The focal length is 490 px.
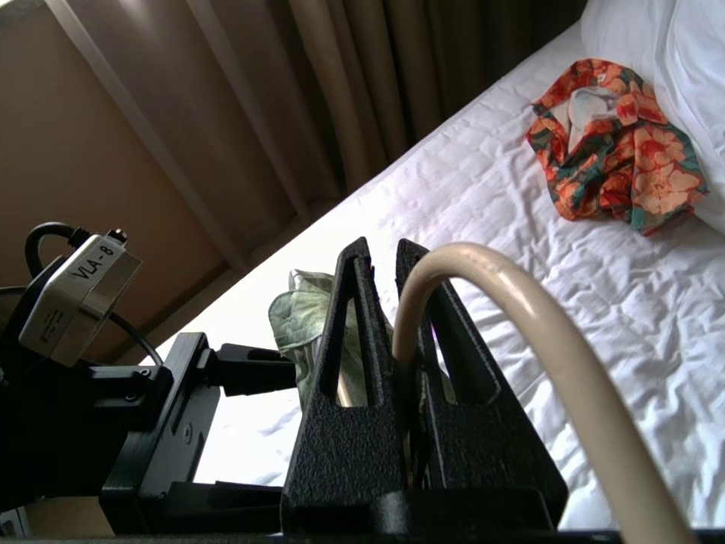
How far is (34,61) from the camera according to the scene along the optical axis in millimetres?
1263

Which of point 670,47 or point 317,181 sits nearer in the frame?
point 670,47

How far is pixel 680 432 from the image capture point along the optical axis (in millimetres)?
689

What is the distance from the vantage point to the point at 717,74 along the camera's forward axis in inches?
31.68

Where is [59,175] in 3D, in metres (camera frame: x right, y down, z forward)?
(-0.930, -0.295, 1.441)

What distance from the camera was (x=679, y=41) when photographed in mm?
883

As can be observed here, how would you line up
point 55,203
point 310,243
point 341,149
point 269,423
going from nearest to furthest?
point 269,423 < point 310,243 < point 55,203 < point 341,149

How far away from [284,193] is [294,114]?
33.4cm

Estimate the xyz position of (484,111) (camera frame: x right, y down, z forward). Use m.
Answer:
(0.290, -0.386, 1.167)

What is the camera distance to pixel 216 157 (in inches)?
69.20

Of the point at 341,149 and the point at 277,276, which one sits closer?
the point at 277,276

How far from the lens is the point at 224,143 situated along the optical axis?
1.744 metres

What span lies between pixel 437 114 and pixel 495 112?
0.763 meters

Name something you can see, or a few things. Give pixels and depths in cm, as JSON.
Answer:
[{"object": "orange floral garment", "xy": [611, 152], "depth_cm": 87.4}]

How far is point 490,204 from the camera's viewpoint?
1.009m

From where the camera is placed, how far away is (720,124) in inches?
31.41

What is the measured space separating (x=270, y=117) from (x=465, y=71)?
2.585ft

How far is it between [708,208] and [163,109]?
4.864ft
